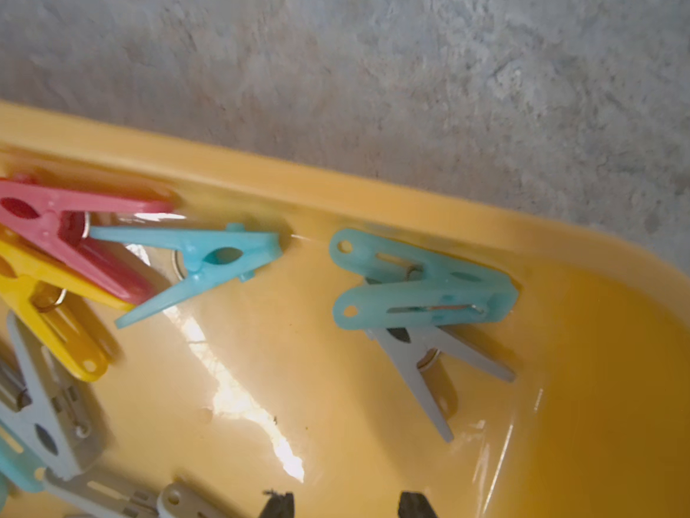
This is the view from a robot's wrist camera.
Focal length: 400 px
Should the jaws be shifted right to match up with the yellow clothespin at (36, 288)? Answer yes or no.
no

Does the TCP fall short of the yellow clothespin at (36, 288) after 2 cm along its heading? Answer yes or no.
yes

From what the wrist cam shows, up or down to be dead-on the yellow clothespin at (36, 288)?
up

